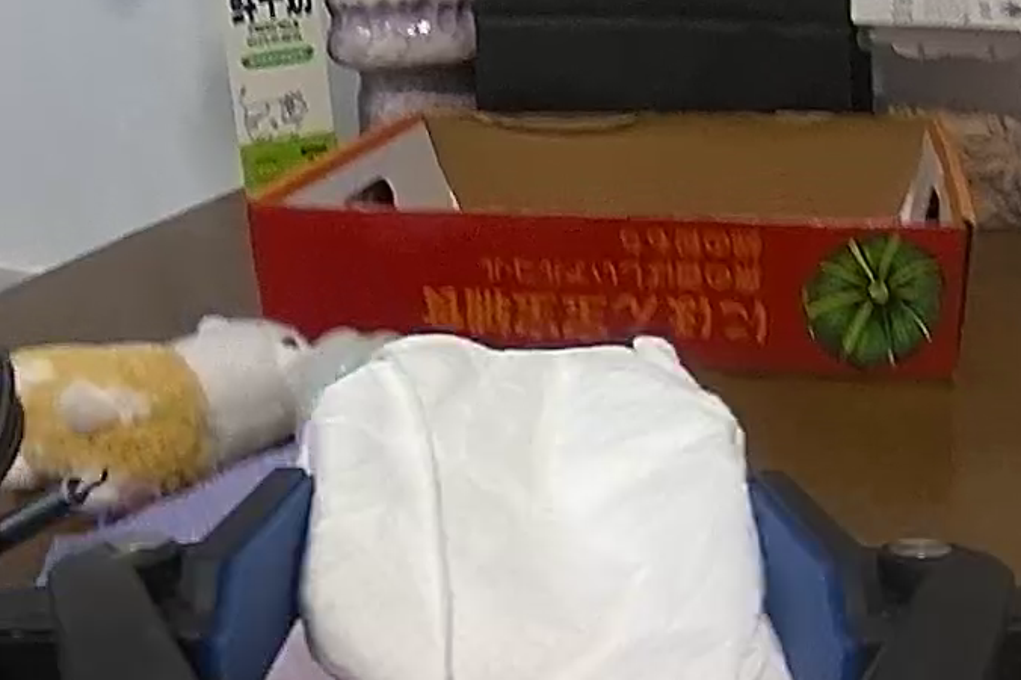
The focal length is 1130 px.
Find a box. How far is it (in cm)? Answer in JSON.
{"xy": [758, 239], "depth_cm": 45.4}
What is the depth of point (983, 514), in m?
0.351
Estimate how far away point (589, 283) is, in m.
0.481
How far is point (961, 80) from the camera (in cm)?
63.7
